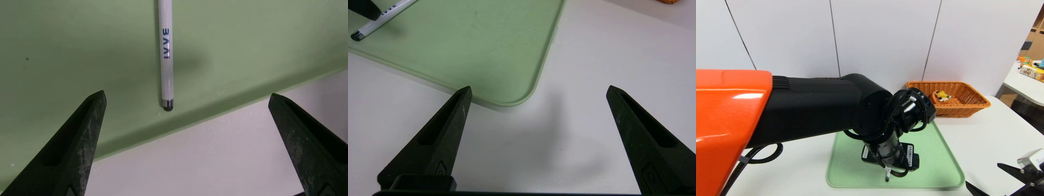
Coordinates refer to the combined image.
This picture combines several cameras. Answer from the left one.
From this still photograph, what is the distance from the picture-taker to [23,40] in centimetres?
14.1

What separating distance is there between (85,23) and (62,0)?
18 mm

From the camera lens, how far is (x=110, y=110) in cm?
16.8

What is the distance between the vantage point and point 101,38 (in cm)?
14.9

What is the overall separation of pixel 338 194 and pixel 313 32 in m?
0.147

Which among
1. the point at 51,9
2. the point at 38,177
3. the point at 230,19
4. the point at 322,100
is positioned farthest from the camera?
the point at 322,100

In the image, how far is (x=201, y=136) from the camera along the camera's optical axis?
196mm

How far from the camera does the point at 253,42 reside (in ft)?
0.561

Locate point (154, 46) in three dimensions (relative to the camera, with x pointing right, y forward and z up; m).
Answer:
(-0.014, 0.158, 0.037)

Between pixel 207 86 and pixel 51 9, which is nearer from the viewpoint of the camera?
pixel 51 9

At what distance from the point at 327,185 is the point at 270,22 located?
0.128 m

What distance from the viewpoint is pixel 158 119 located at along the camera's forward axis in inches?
7.01

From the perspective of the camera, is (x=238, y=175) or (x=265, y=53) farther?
(x=238, y=175)

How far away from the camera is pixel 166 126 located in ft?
0.587

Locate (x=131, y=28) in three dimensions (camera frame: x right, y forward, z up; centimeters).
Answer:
(-2.9, 15.1, 4.7)

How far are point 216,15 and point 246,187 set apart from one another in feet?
0.578

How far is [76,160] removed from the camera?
80 mm
